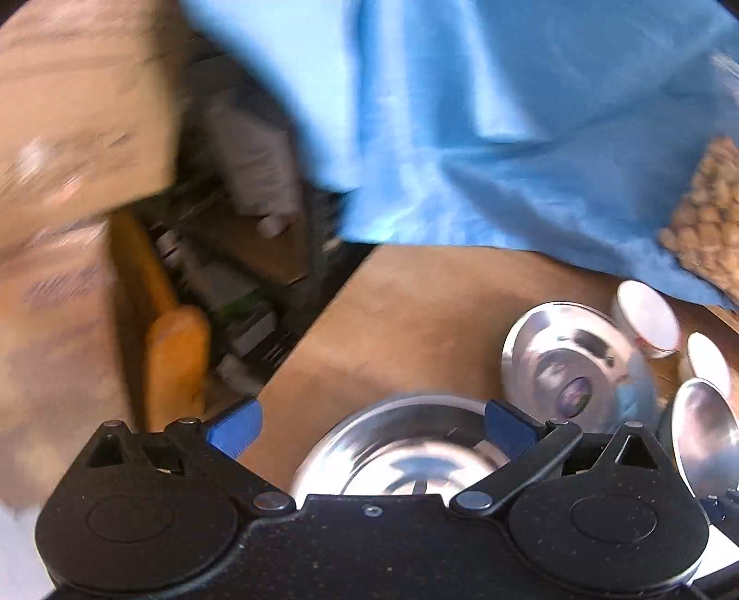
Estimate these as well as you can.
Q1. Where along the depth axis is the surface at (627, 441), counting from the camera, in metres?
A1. Roughly 0.074 metres.

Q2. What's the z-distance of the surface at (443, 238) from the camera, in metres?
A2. Roughly 0.368 metres.

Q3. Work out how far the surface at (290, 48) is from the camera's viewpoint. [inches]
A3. Roughly 5.0 inches.

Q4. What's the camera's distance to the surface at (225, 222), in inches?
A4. Roughly 15.6 inches.

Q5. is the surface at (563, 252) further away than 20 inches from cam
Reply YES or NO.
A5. NO.

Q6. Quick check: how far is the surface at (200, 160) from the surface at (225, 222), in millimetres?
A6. Roughly 123 millimetres.

